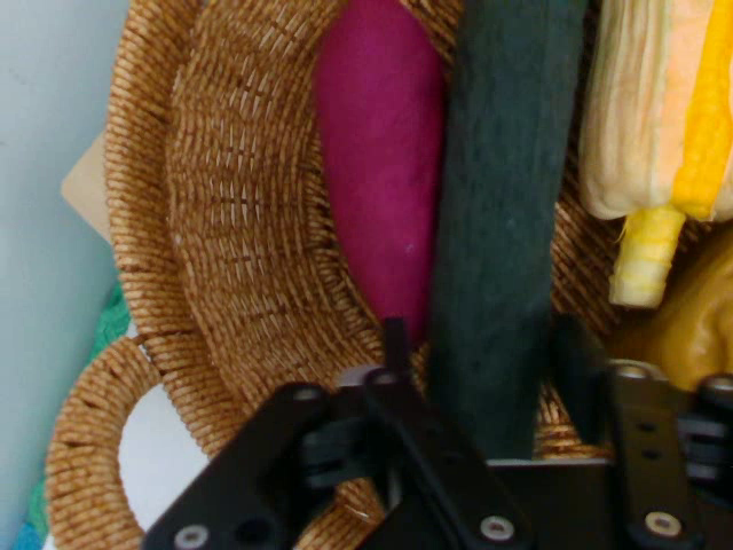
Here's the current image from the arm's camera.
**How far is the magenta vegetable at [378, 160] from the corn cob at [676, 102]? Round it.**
Roughly 9 cm in a straight line.

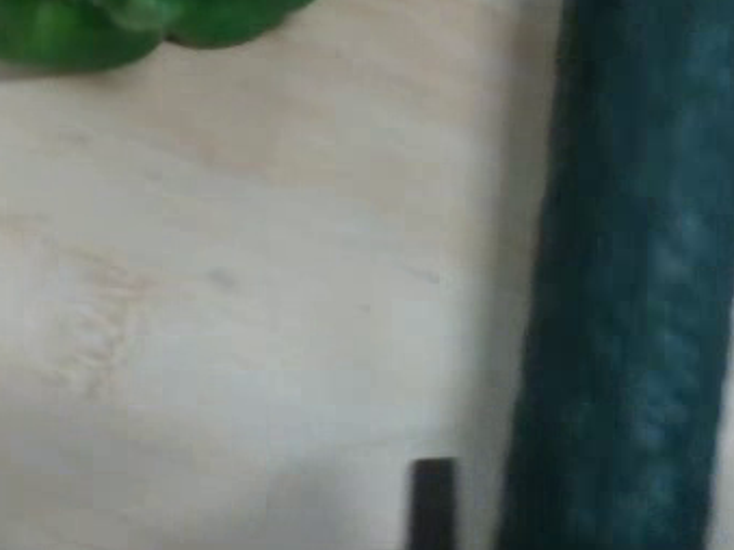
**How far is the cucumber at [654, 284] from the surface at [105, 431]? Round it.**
Roughly 10 cm in a straight line.

